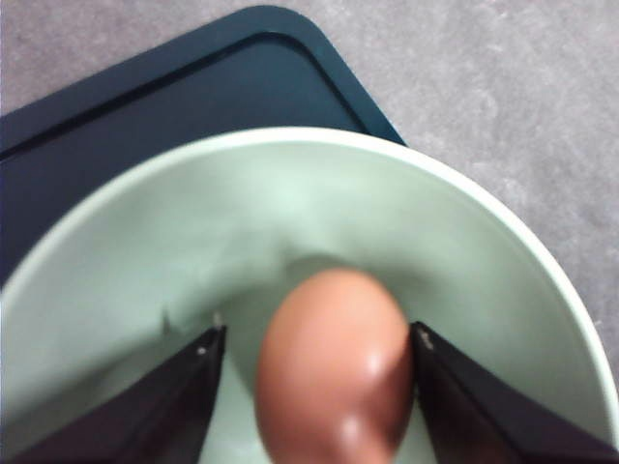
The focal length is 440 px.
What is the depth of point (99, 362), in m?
0.11
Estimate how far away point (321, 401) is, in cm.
10.2
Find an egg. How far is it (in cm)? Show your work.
Pixel: (334, 377)
Opposite edges: (257, 365), (411, 365)
Size in pixels = 411 − 257 = 154 px
Real size ≈ 4.0 cm
Depth = focal length × real size ÷ size in pixels = 440 × 4.0 ÷ 154 = 11.4 cm
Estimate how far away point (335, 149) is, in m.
0.11
